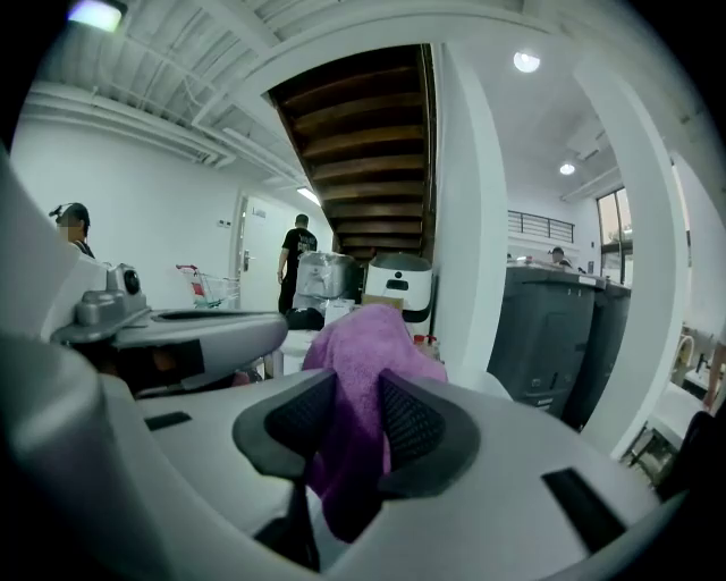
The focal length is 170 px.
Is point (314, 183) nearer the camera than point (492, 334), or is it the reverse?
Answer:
point (492, 334)
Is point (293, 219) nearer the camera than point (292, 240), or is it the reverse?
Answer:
point (292, 240)
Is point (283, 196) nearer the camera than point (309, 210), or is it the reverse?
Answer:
point (283, 196)
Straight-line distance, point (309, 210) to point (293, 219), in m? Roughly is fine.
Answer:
0.6 meters
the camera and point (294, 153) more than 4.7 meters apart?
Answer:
no
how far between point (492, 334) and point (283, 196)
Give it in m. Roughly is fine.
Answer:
3.6 meters
